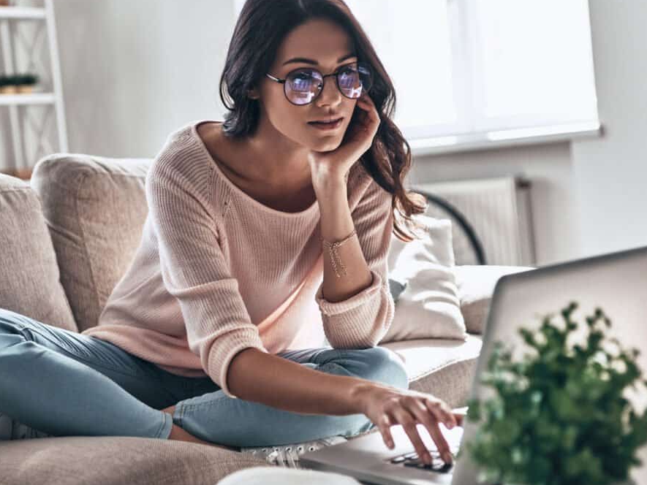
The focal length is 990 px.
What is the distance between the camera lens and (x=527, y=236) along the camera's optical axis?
3950mm

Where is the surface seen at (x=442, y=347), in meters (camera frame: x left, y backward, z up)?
(-0.27, -2.26, -0.24)

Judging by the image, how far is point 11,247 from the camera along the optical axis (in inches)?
73.4

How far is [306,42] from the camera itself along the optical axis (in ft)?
5.26

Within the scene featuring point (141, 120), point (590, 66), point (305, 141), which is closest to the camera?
point (305, 141)

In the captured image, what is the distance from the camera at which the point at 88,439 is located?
1402 millimetres

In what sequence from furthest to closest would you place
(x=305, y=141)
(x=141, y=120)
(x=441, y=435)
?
(x=141, y=120), (x=305, y=141), (x=441, y=435)

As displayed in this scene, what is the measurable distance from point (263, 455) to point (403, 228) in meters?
0.58

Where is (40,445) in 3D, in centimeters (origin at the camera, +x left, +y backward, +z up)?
(40, -141, -29)

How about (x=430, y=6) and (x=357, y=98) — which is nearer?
(x=357, y=98)

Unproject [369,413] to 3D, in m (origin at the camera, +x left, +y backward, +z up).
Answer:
(-0.05, -1.16, -0.20)

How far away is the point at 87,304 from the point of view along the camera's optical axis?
6.66 ft

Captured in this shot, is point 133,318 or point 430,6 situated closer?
point 133,318

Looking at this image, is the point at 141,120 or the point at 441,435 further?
the point at 141,120

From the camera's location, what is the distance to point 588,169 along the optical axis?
3656mm

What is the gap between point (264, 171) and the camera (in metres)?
1.77

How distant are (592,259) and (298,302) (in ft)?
3.23

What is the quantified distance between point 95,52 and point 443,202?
7.32 feet

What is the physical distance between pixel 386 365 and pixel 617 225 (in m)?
2.15

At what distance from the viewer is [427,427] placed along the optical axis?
108 cm

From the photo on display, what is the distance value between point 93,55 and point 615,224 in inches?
116

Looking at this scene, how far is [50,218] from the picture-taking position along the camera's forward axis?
81.2 inches

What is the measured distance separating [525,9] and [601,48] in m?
0.56
